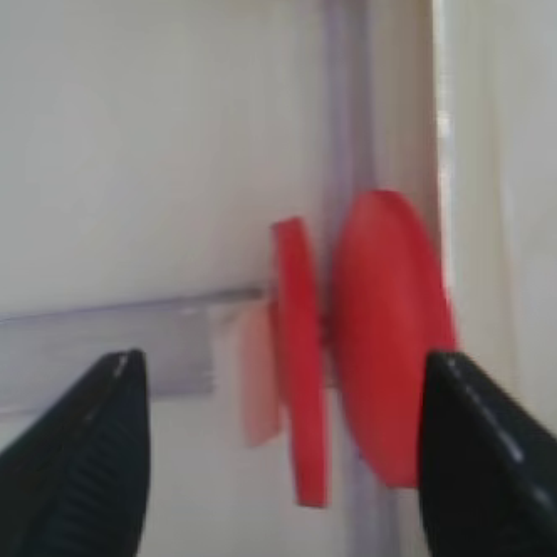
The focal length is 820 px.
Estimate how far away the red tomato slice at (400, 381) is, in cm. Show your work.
Real size ≈ 7.7 cm
Edge pixels: (373, 191), (415, 485)
Apparent size = √((415 - 373)² + (485 - 191)²) = 297 px
Depth = focal length × real size / apparent size = 820 × 7.7 / 297 = 21.3 cm
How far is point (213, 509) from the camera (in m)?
0.28
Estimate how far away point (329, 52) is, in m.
0.27
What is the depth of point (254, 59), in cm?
26.7
